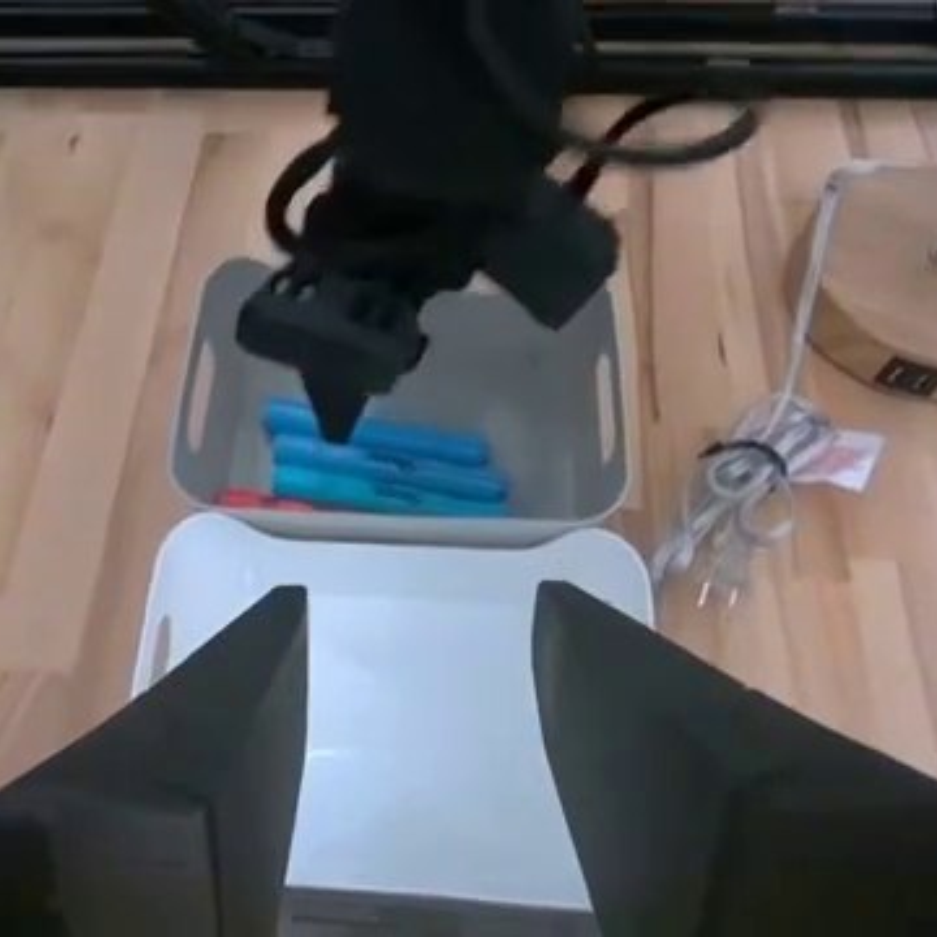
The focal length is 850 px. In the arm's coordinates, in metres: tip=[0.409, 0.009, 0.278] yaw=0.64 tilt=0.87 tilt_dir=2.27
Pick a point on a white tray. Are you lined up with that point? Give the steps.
White tray: pixel (407, 649)
Where the gripper would land if it went straight down: (417, 845)
Error right in the picture ≈ -0.002 m
Error up in the picture ≈ 0.085 m
Picture right, in the arm's axes = (cos(yaw), sin(yaw)) = (cos(0.64), sin(0.64)) = (0.802, 0.597)
Picture up, in the arm's axes = (-sin(yaw), cos(yaw)) = (-0.597, 0.802)
Move = error right × picture right + error up × picture up = -0.002 × (0.802, 0.597) + 0.085 × (-0.597, 0.802) = (-0.052, 0.067) m
New position = tip + move = (0.409, 0.009) + (-0.052, 0.067) = (0.357, 0.076) m
Distance to move = √((-0.052)² + 0.067²) = 0.085 m
Lined up (within 0.02 m)? 0.085 ≥ 0.02, so no
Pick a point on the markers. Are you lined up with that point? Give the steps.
Markers: pixel (381, 469)
Where the gripper would land if it went straight down: (417, 845)
Error right in the picture ≈ -0.011 m
Error up in the picture ≈ 0.171 m
Picture right, in the arm's axes = (cos(yaw), sin(yaw)) = (cos(0.64), sin(0.64)) = (0.802, 0.597)
Picture up, in the arm's axes = (-sin(yaw), cos(yaw)) = (-0.597, 0.802)
Move = error right × picture right + error up × picture up = -0.011 × (0.802, 0.597) + 0.171 × (-0.597, 0.802) = (-0.111, 0.131) m
New position = tip + move = (0.409, 0.009) + (-0.111, 0.131) = (0.298, 0.140) m
Distance to move = √((-0.111)² + 0.131²) = 0.172 m
Lined up (within 0.02 m)? 0.172 ≥ 0.02, so no
